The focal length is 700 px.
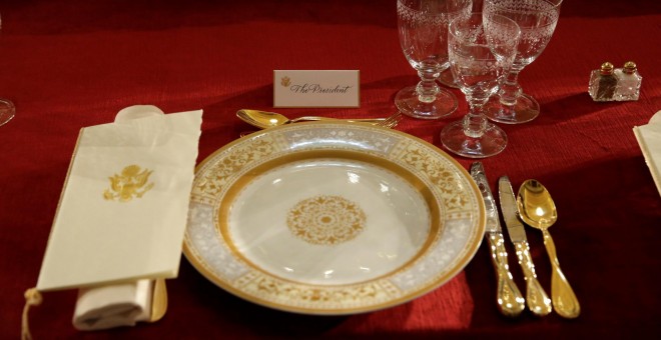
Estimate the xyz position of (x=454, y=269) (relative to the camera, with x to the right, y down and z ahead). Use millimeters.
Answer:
(111, 90, 634)

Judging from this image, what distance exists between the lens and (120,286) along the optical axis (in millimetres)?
605

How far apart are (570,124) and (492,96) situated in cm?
11

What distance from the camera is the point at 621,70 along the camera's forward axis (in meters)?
0.98

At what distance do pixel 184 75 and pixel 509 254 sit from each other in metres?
0.57

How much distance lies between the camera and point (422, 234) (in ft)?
2.37

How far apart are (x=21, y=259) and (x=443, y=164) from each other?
45 centimetres

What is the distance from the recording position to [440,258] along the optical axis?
2.14 ft

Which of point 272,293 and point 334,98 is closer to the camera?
point 272,293

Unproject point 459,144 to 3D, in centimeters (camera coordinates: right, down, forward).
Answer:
(16, -3, 89)

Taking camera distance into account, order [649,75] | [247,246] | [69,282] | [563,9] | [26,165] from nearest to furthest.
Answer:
[69,282] < [247,246] < [26,165] < [649,75] < [563,9]

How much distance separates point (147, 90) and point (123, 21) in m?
0.25

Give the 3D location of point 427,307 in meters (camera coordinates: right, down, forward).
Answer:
(0.09, 0.13, 0.66)

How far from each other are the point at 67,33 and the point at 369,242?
71 centimetres

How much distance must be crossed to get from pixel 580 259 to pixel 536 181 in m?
0.11

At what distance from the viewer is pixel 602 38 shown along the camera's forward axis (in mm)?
1146

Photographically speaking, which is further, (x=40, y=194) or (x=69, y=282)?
(x=40, y=194)

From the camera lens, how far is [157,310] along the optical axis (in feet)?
2.10

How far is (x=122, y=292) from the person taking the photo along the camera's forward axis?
0.60 metres

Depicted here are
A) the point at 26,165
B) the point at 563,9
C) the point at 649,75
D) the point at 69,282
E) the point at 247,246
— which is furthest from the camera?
the point at 563,9

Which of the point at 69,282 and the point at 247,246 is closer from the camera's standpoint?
the point at 69,282

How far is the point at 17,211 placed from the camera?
2.57ft

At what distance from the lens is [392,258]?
27.4 inches
